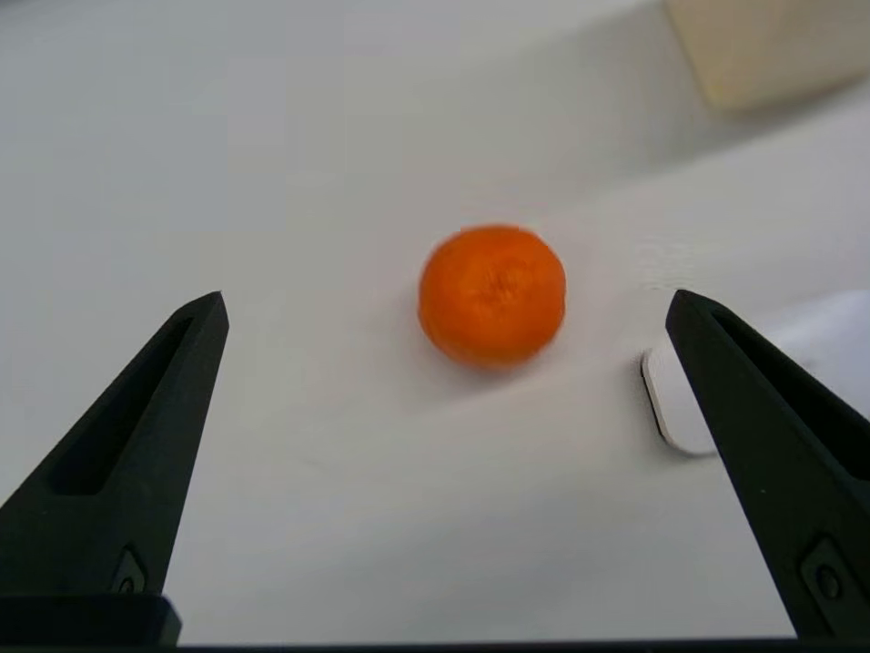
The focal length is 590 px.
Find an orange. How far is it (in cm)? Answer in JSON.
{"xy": [493, 295], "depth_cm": 26.1}
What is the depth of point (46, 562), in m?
0.06
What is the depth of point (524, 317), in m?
0.26
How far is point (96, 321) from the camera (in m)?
0.35
